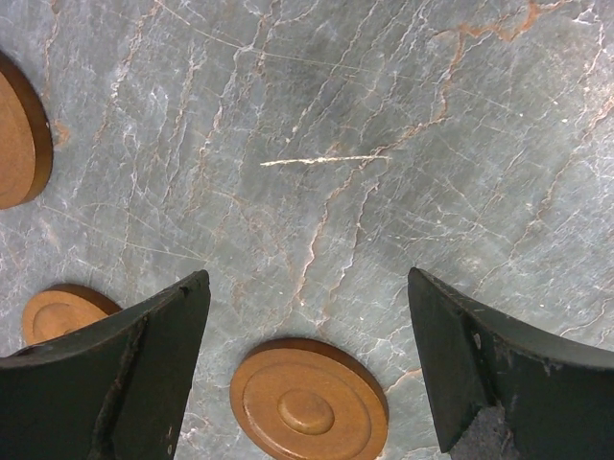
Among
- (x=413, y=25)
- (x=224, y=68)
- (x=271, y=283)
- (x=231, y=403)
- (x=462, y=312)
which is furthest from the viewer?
(x=231, y=403)

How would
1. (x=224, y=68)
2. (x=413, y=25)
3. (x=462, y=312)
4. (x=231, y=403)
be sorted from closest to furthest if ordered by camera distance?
(x=462, y=312), (x=413, y=25), (x=224, y=68), (x=231, y=403)

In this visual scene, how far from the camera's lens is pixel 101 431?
74mm

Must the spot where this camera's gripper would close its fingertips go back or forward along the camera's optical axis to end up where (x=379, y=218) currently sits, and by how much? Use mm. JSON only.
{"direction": "forward", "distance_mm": 49}

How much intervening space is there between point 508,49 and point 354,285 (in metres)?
0.137

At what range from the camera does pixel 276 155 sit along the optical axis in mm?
200

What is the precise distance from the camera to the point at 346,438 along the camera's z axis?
25.1cm

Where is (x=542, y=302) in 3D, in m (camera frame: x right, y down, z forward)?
(0.118, 0.037, 0.192)

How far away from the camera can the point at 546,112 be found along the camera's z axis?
0.161 m

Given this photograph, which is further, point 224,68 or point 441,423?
point 224,68

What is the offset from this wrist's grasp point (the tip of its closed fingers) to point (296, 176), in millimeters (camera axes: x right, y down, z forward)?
(-6, -49, 53)

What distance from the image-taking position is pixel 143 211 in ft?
0.778

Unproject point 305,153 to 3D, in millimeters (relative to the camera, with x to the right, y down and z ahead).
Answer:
(-4, -40, 196)

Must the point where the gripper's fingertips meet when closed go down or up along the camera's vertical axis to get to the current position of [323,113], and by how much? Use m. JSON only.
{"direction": "up", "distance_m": 0.078}

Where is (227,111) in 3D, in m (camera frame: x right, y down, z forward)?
(-0.045, -0.063, 0.199)

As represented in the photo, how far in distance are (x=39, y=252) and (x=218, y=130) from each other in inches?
7.16

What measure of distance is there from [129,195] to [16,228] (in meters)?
0.110

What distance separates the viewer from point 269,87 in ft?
0.618

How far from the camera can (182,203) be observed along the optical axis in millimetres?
227

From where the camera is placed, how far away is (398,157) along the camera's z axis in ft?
0.604

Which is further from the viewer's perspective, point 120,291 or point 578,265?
point 120,291

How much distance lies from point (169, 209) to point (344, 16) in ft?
0.481

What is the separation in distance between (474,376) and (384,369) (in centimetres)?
15.5

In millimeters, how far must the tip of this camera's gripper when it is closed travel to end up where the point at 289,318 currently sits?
96

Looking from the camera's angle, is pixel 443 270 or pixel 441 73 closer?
pixel 441 73

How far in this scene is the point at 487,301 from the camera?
19.9 cm

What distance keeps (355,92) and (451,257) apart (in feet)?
0.317
